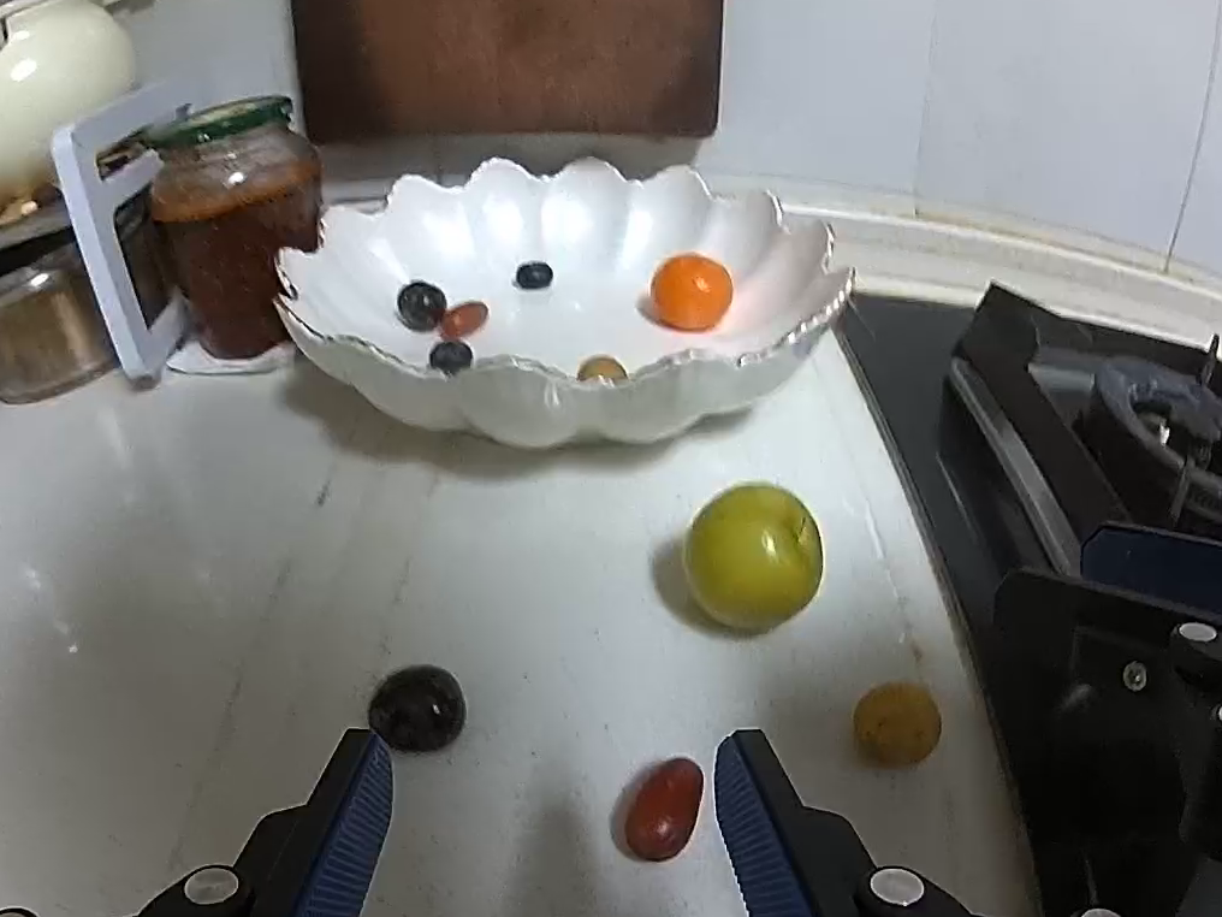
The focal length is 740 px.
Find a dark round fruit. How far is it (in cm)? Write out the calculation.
Position in the image: (416, 713)
Endpoints: (368, 708), (464, 708)
Span in the image = 464 - 368 = 96 px
Physical span ≈ 2.9 cm
Distance from the camera = focal length · physical span / span in the image = 740 · 2.9 / 96 = 22.4 cm
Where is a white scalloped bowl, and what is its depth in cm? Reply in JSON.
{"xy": [604, 229], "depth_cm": 44.7}
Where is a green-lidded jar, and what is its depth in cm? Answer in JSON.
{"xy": [236, 190], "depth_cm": 33.2}
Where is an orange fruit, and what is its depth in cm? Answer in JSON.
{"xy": [690, 289], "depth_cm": 37.0}
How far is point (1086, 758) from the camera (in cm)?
19.5
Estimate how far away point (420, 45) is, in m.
0.37
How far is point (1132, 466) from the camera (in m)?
0.25
